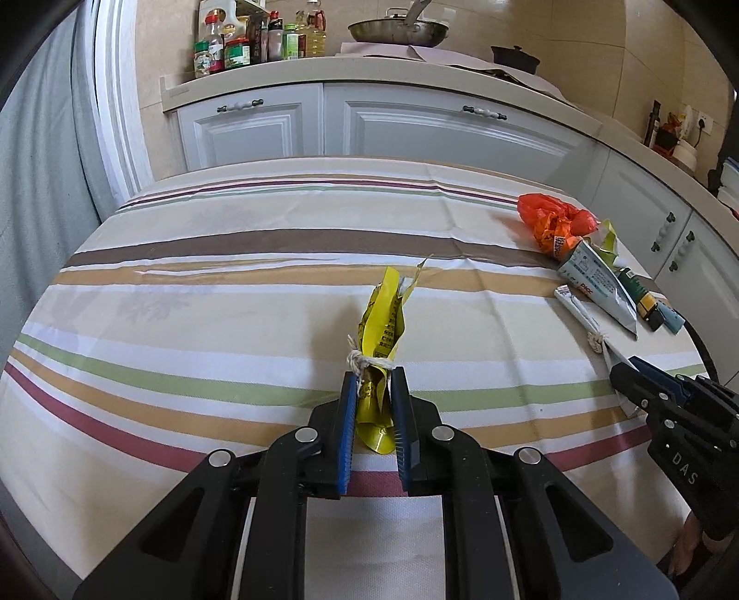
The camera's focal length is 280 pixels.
Which is further off, the spot at column 552, row 163 or the spot at column 462, row 450?

The spot at column 552, row 163.

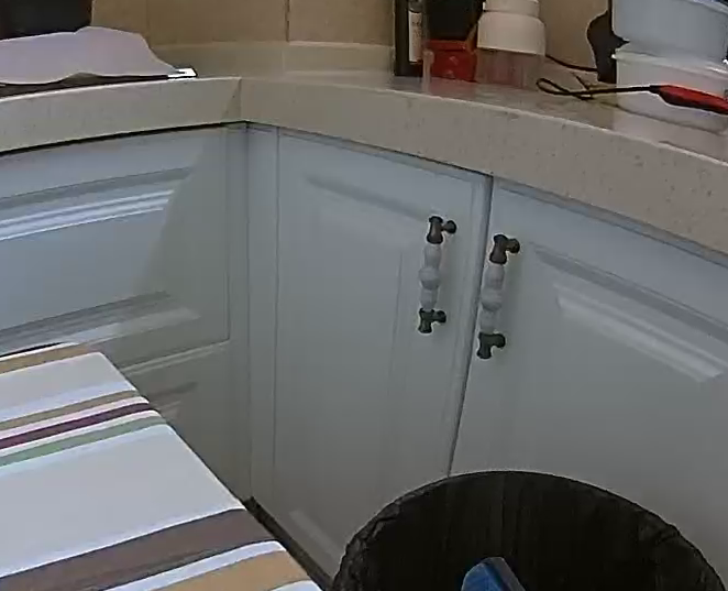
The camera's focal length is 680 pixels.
Which is further off, the spot at column 305, row 80 or the spot at column 285, row 286?

The spot at column 285, row 286.

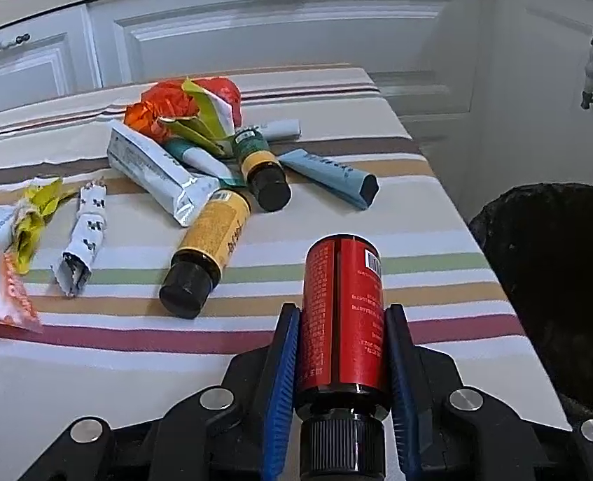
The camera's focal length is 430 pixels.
Which is further off, the spot at column 287, row 388 or the spot at column 120, row 387?

The spot at column 120, row 387.

